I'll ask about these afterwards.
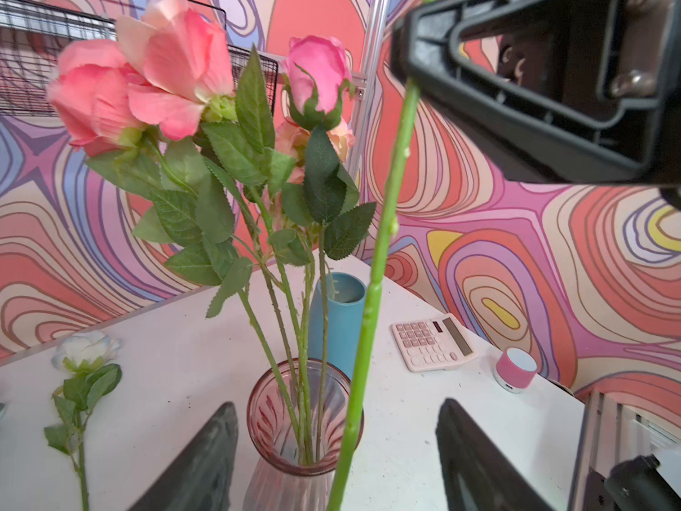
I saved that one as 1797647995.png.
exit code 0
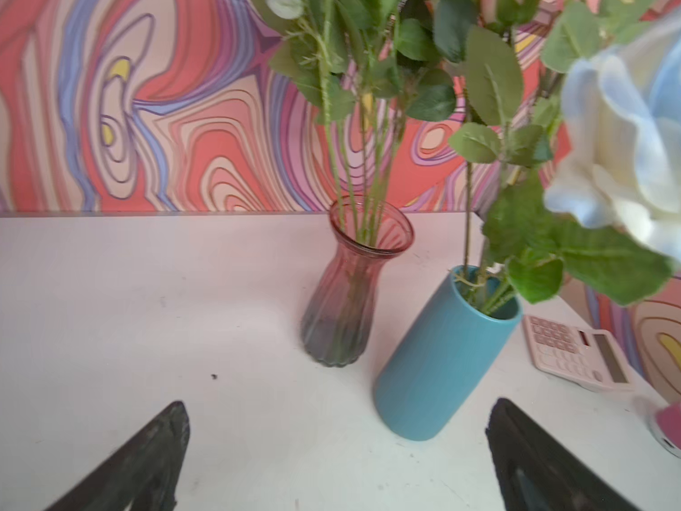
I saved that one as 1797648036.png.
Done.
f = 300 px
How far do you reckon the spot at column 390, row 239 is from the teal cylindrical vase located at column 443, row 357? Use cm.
roughly 13.2 cm

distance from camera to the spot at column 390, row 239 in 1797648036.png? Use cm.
roughly 35.9 cm

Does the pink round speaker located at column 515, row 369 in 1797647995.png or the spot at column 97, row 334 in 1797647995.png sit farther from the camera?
the pink round speaker located at column 515, row 369 in 1797647995.png

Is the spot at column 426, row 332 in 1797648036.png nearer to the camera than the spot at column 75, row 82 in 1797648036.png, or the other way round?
the spot at column 426, row 332 in 1797648036.png

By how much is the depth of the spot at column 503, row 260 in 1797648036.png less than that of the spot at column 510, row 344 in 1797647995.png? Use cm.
53.8 cm

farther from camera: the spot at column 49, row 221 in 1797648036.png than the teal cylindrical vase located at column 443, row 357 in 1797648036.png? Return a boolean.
true

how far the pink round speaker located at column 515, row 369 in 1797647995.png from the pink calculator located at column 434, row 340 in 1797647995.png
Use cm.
roughly 14.9 cm

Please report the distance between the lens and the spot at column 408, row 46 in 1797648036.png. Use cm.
roughly 28.9 cm

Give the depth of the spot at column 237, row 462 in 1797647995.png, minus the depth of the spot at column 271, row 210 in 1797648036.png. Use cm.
-29.5 cm

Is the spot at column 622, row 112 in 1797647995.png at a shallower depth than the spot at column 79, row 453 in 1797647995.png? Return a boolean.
true

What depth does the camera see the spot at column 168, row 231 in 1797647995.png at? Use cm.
roughly 23.1 cm

